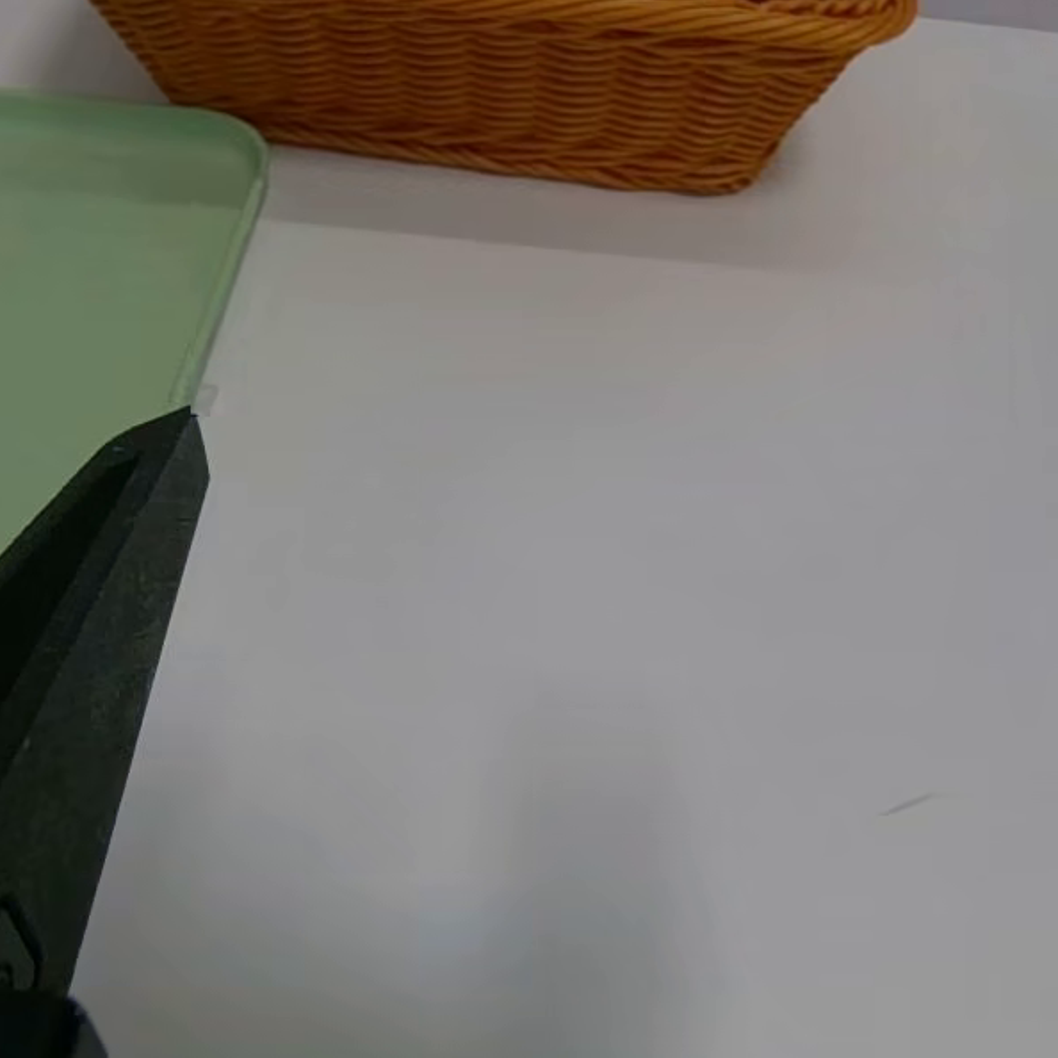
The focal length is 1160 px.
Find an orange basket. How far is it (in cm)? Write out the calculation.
Position in the image: (465, 63)
Edge pixels: (107, 20), (911, 20)
Apparent span = 911 - 107 = 804 px
Real span ~ 26.4 cm
Depth = focal length * real span / apparent span = 1160 * 26.4 / 804 = 38.1 cm
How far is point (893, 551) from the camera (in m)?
0.33
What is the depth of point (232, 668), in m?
0.28
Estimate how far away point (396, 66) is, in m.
0.39
